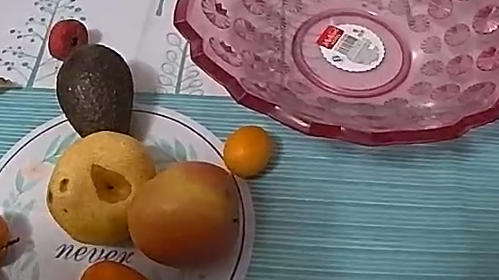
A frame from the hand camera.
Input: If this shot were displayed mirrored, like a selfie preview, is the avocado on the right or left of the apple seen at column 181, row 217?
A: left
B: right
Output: B
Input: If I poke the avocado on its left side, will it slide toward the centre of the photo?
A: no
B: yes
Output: B
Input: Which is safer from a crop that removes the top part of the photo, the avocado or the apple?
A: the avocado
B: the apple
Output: B
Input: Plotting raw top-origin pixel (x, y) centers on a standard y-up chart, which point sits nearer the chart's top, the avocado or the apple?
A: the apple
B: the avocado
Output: A
